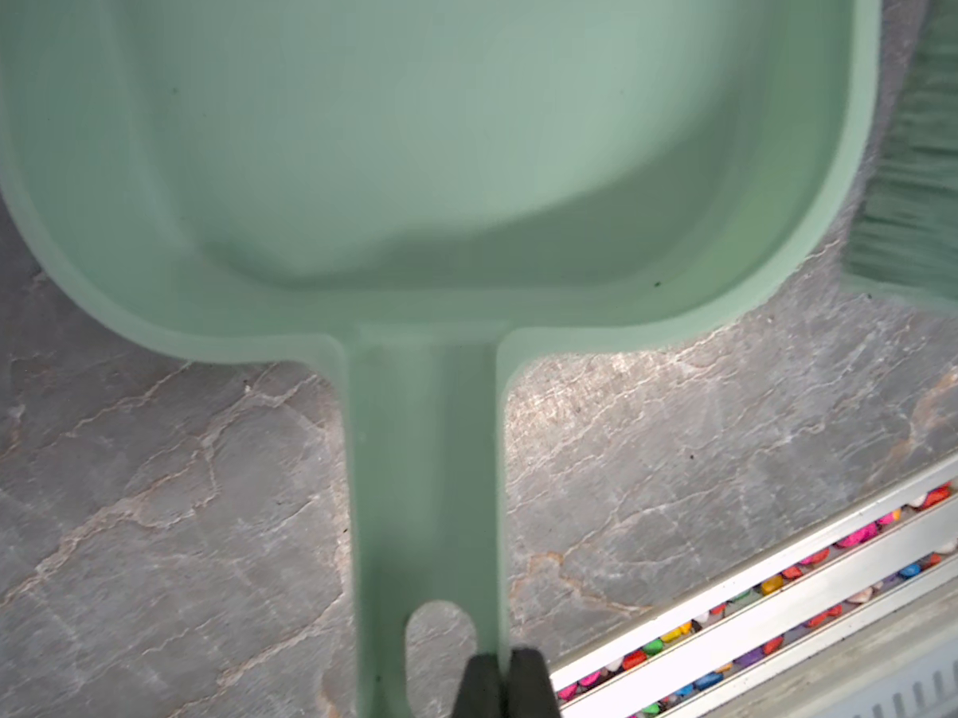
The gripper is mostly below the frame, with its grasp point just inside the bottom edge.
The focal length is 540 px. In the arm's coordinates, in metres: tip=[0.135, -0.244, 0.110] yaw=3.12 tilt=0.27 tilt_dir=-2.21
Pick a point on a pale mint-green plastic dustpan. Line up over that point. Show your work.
Pale mint-green plastic dustpan: at (406, 151)
Going straight down, the gripper lands at: (439, 460)
Offset right in the image: about -0.009 m
Offset up in the image: about 0.092 m
Image right, in the arm's axes = (cos(yaw), sin(yaw)) = (cos(3.12), sin(3.12)) = (-1.000, 0.022)
Image up, in the arm's axes = (-sin(yaw), cos(yaw)) = (-0.022, -1.000)
Move = offset right * image right + offset up * image up = -0.009 * (-1.000, 0.022) + 0.092 * (-0.022, -1.000) = (0.007, -0.092) m
Target = tip + move = (0.135, -0.244) + (0.007, -0.092) = (0.142, -0.336) m
Distance to move = sqrt(0.007^2 + (-0.092)^2) = 0.092 m
Already lined up (within 0.02 m)? 0.092 >= 0.02, so no
